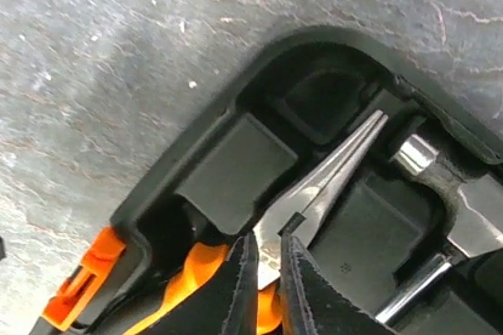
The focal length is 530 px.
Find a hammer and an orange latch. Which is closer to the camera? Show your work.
Hammer: at (492, 223), depth ≈ 16.2 cm
Orange latch: at (74, 294), depth ≈ 18.6 cm
Depths: 16.2 < 18.6
Closer to the camera: hammer
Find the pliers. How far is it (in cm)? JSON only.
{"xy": [303, 208], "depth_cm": 17.3}
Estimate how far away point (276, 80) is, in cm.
17.4
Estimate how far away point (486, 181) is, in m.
0.160
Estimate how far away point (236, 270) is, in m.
0.114
